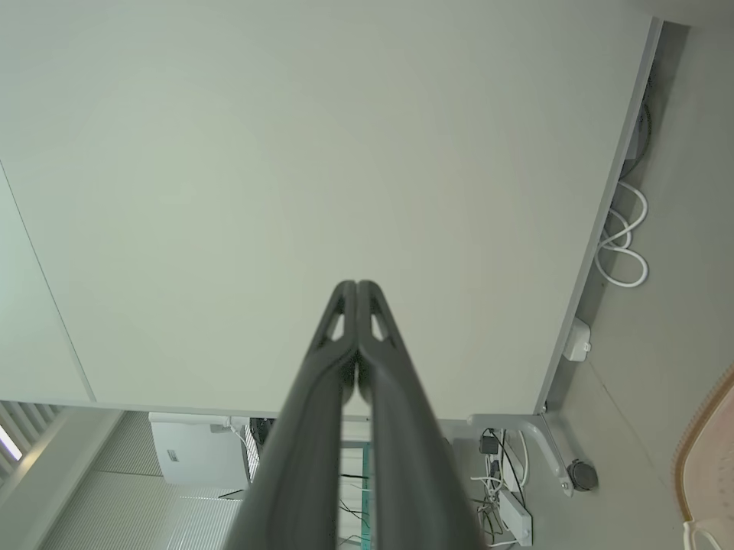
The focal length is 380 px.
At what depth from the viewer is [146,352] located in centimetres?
88.8

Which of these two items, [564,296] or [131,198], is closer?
[131,198]

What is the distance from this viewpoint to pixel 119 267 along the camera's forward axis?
2.545 ft

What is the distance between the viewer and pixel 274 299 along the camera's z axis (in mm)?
813

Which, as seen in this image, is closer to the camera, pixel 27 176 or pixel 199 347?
pixel 27 176

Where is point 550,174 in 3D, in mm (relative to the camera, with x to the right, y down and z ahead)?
(334, -184, 685)

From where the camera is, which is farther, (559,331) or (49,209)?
(559,331)

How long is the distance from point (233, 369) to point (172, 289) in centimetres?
24.6

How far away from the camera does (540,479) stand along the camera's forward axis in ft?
3.637

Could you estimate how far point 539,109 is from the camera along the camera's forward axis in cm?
63.2

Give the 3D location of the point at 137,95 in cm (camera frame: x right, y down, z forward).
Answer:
(-38.9, -30.4, 61.4)

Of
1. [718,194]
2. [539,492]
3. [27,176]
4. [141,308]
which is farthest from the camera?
[539,492]

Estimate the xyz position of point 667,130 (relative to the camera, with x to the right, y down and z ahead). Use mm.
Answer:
(515, -248, 630)

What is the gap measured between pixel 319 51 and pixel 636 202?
641 mm

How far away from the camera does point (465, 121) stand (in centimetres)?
64.0

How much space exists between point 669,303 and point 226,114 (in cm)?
82.5

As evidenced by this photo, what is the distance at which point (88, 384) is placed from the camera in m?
0.936

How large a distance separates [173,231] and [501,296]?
69.1 centimetres

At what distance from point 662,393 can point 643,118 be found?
1.639 feet

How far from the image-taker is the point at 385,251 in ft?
2.491

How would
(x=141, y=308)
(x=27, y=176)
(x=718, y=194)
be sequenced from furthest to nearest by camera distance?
(x=141, y=308) > (x=27, y=176) > (x=718, y=194)

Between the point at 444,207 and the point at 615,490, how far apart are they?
690 mm

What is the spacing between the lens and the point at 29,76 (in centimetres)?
59.2
